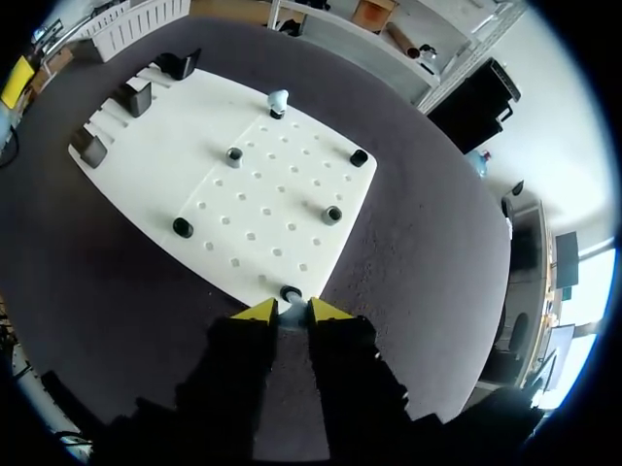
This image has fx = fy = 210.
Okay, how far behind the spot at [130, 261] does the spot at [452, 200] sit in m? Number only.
0.099
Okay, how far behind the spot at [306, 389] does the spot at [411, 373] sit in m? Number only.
0.023
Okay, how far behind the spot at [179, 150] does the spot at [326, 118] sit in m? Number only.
0.051
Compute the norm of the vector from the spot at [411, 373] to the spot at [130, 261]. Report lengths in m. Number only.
0.270
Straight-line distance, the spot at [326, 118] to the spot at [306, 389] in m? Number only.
0.243
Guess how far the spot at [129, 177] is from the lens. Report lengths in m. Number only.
0.118
